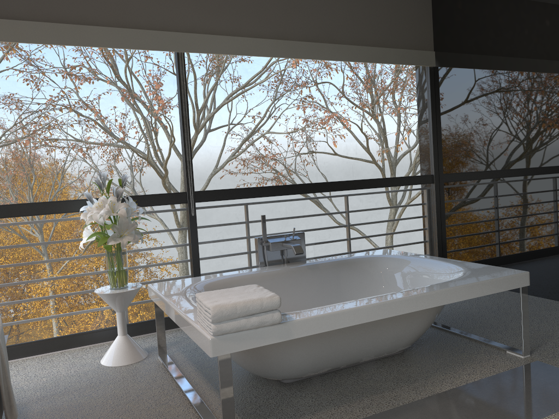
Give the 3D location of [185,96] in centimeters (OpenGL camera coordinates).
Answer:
(-74, 86, -384)

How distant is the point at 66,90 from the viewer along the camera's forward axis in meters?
5.31

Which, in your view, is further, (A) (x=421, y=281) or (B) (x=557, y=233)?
(B) (x=557, y=233)

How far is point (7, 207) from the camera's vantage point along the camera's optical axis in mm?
3337

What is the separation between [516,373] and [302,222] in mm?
3461

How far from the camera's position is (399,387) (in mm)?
2554

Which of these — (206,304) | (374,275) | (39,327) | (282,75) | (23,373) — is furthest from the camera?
(39,327)

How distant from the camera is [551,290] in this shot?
157 inches

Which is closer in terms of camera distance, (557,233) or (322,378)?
(322,378)

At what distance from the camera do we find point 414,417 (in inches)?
88.1

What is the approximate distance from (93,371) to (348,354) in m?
1.62

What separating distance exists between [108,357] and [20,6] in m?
2.45

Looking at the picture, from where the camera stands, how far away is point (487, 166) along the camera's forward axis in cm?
446

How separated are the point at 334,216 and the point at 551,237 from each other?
2.62 m

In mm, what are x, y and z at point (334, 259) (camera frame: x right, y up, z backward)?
(418, -418, -3655)

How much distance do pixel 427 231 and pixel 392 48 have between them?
4.84 meters

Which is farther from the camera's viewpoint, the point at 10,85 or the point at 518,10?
the point at 10,85

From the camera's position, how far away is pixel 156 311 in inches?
126

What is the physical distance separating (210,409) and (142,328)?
1497 mm

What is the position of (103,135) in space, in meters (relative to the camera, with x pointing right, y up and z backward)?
(-1.92, 0.76, -5.27)

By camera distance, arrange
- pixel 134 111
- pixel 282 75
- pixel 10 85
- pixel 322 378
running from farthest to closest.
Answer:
1. pixel 282 75
2. pixel 134 111
3. pixel 10 85
4. pixel 322 378

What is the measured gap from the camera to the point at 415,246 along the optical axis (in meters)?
6.83

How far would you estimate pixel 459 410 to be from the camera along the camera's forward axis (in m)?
2.27
